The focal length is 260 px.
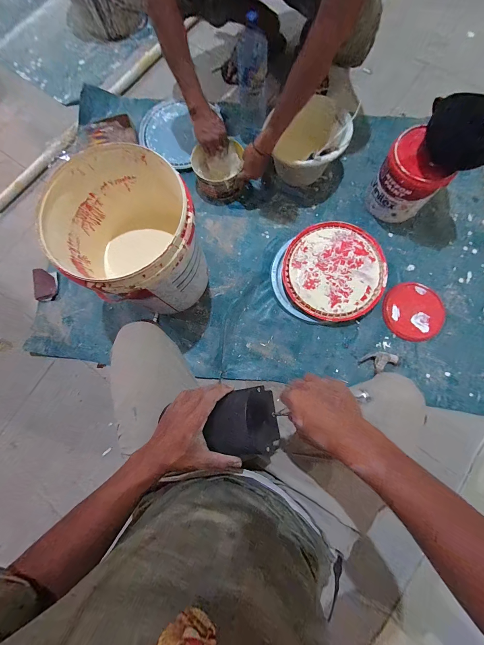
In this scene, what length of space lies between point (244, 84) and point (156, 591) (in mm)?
1092

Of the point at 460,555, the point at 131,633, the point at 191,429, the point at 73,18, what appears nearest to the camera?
the point at 131,633

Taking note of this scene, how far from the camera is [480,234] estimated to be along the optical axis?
32.97 inches

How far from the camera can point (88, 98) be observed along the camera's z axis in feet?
3.182

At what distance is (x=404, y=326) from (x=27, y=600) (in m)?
0.929

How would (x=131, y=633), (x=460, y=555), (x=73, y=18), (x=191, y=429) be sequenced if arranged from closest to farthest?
1. (x=131, y=633)
2. (x=460, y=555)
3. (x=191, y=429)
4. (x=73, y=18)

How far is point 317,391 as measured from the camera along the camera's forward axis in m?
0.353

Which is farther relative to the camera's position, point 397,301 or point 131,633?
point 397,301

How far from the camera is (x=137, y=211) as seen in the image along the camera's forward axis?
2.396 ft

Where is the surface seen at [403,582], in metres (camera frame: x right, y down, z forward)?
(0.417, 0.674, 0.679)

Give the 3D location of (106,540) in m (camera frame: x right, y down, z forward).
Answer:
(-0.179, 0.288, 0.346)

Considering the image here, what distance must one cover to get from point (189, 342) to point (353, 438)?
615 millimetres

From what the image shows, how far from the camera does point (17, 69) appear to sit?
104.5 centimetres

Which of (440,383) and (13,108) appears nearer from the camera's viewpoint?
(440,383)

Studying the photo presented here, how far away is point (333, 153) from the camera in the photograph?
75.5 centimetres

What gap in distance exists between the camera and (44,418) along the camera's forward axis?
2.810 feet

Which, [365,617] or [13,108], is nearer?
[365,617]

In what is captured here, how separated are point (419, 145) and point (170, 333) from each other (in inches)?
34.40

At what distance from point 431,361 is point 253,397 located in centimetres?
64.5

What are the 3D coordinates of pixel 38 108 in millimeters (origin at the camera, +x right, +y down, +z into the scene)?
(-849, -892, 1091)

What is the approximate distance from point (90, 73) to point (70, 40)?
0.203m

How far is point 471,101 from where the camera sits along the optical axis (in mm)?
577

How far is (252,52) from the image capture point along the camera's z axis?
2.343ft
